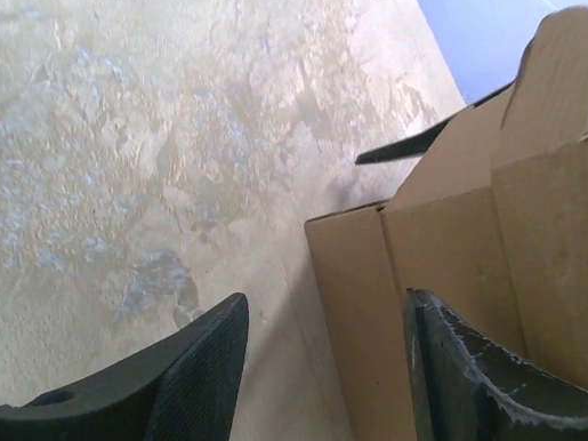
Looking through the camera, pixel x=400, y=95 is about 350 millimetres away.
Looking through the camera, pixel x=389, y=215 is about 176 millimetres away.
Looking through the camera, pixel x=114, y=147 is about 180 millimetres away.
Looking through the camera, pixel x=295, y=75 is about 262 millimetres away.
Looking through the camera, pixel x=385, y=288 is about 193 millimetres away.
